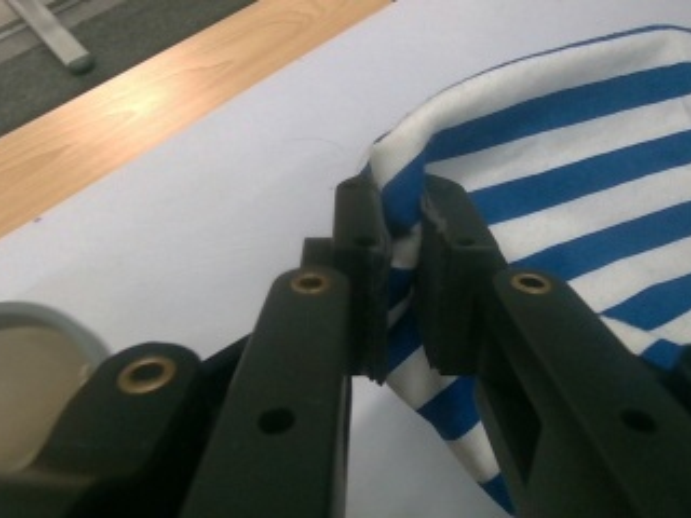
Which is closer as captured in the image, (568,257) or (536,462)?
(536,462)

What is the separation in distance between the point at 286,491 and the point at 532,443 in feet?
0.138

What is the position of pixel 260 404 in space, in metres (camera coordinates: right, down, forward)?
(-0.010, 0.018, 0.057)

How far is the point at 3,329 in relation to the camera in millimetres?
159

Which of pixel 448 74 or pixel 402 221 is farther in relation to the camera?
pixel 448 74

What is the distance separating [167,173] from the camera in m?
0.290

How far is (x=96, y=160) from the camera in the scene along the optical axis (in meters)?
0.323

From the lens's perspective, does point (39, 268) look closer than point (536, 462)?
No

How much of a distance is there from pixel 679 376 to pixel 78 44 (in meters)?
1.573

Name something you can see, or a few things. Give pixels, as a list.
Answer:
- fabric (594,162)

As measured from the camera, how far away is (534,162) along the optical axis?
16.2cm

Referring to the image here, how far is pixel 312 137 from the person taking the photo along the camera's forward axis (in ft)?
0.995

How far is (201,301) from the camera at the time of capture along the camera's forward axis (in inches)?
9.83

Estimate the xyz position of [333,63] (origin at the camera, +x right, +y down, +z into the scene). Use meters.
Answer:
(-0.008, -0.140, 0.336)

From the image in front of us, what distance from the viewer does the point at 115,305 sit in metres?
0.249

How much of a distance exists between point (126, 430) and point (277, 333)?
0.073 ft

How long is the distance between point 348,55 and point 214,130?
114mm

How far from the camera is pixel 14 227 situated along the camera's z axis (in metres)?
0.298
